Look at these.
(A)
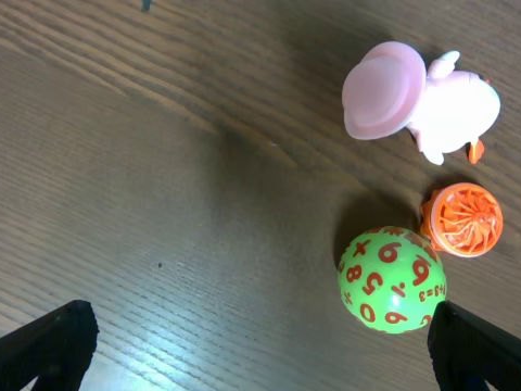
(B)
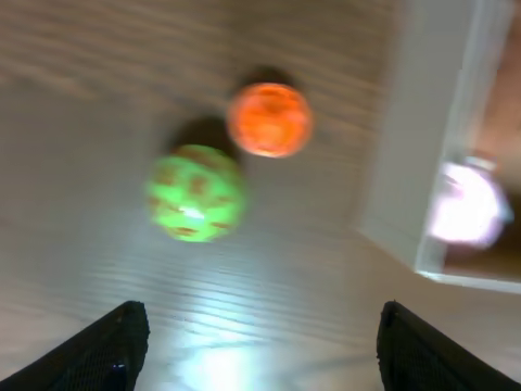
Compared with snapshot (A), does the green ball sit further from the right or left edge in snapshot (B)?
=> right
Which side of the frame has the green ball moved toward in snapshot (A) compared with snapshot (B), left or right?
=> right
